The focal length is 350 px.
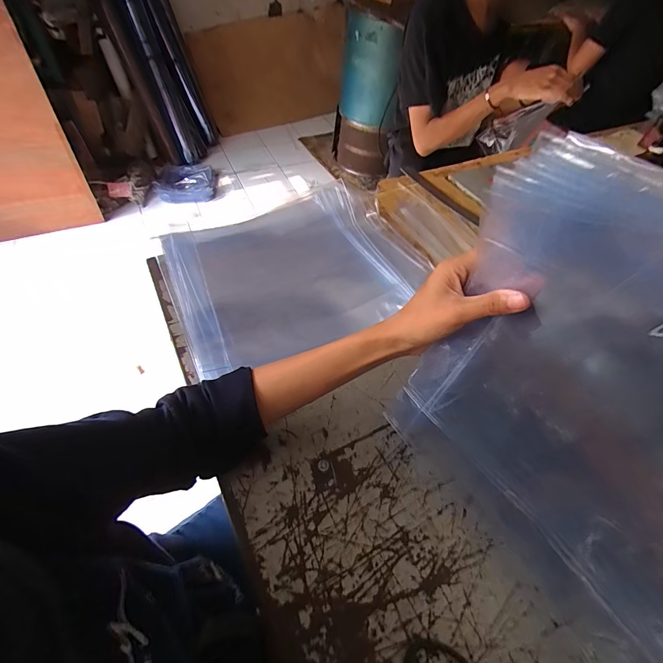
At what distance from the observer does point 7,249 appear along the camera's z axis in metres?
1.610

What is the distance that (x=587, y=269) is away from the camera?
20.9 cm

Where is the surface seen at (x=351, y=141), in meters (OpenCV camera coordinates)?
(0.126, -1.205, 2.248)

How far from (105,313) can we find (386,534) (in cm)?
203.3

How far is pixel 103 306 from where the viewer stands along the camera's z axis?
6.206 feet

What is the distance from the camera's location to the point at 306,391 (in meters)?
0.324

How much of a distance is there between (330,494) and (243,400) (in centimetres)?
13.1

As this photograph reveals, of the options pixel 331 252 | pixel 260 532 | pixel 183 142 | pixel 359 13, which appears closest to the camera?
pixel 260 532

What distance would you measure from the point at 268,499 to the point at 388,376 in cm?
19.5

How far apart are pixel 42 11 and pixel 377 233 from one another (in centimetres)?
192.8

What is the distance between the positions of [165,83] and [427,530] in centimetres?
247.2

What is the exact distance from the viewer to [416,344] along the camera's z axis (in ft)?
0.976

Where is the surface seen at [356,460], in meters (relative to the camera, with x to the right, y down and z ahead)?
(0.027, 0.137, 0.376)

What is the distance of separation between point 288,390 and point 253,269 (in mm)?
258

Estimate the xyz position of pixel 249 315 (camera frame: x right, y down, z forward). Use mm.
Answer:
(-102, -20, 440)

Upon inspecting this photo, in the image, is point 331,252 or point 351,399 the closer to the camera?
point 351,399

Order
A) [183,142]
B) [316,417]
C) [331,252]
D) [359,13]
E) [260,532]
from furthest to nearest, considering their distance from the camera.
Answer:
[183,142] → [359,13] → [331,252] → [316,417] → [260,532]

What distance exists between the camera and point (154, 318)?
2.051 m

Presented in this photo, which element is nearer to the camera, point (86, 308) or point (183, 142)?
point (86, 308)

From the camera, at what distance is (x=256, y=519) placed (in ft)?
1.103

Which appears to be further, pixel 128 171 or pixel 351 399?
pixel 128 171

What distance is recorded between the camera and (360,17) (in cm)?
170.3

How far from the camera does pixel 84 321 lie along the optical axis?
1.848 m
